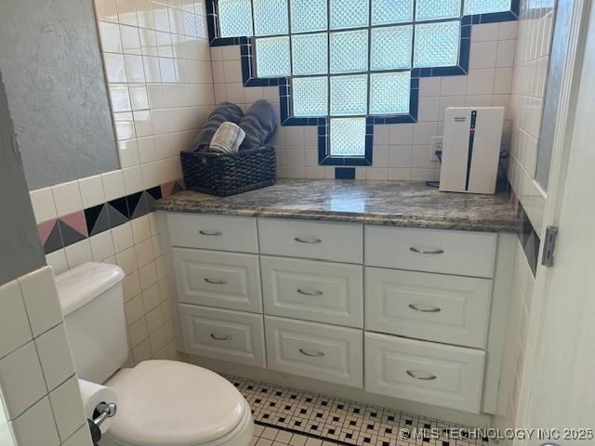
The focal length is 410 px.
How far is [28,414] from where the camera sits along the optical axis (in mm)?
596

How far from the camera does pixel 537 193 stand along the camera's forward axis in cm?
103

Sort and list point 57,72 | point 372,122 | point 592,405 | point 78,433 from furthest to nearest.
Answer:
point 372,122, point 57,72, point 78,433, point 592,405

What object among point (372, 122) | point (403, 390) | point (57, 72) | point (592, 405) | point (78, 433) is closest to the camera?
point (592, 405)

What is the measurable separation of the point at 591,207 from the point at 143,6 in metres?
1.77

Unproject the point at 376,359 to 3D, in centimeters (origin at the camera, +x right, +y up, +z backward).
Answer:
(32, -55, -167)

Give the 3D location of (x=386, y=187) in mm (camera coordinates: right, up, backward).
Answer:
(416, 168, -1930)

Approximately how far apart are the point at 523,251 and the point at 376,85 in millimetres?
1119

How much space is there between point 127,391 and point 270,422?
0.65m

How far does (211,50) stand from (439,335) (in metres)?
1.77

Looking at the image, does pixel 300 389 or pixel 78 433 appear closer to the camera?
pixel 78 433

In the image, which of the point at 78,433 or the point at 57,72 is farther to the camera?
the point at 57,72

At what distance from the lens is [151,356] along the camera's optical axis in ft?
6.18

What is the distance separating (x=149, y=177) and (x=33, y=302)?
127cm

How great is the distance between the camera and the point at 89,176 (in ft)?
5.03

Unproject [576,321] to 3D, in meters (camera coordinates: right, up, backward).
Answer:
(0.44, -0.16, -0.65)

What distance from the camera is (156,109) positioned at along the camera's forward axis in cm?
182

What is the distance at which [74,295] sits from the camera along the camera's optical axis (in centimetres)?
125

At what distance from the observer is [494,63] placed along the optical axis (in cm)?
178

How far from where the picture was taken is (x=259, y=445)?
5.32 feet

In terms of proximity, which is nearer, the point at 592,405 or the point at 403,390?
the point at 592,405

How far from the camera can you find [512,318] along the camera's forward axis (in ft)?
4.32

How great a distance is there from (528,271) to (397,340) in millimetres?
645
